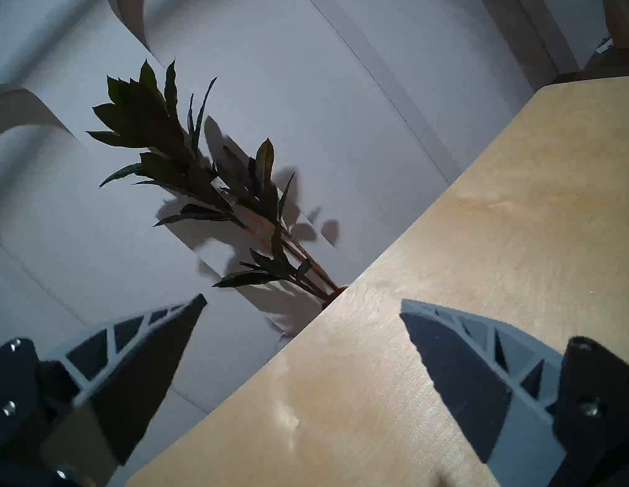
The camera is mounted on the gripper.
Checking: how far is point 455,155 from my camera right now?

Roughly 157.9 centimeters from the viewpoint.

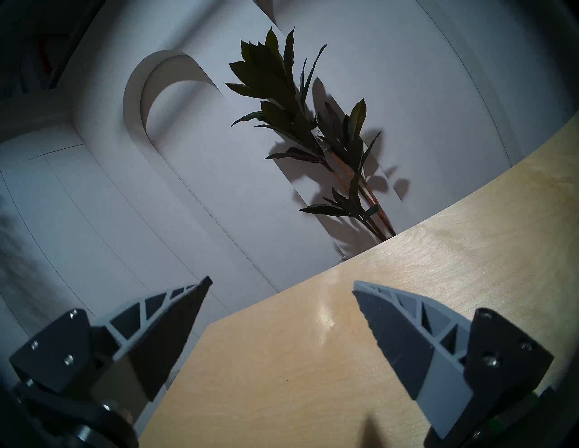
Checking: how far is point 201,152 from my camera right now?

Roughly 164.5 centimeters from the viewpoint.

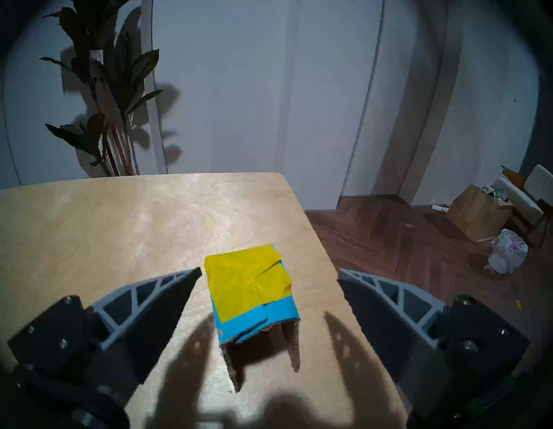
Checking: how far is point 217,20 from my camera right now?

Roughly 100.8 centimeters from the viewpoint.

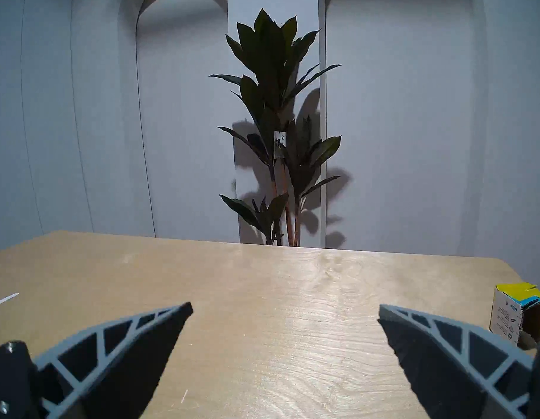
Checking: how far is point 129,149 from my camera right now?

Roughly 192.8 centimeters from the viewpoint.

